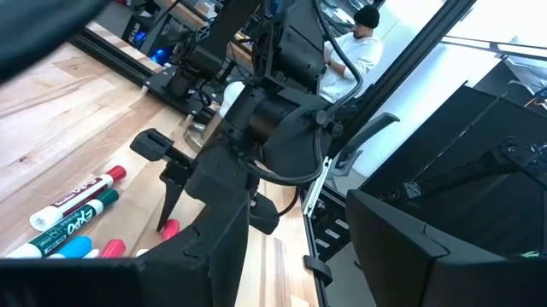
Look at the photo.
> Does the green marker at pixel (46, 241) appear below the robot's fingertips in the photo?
yes
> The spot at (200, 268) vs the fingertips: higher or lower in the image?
lower
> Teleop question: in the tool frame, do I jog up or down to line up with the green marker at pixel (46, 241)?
down
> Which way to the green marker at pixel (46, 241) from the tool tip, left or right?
left
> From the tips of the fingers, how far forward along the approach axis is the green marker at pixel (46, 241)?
0.098 metres
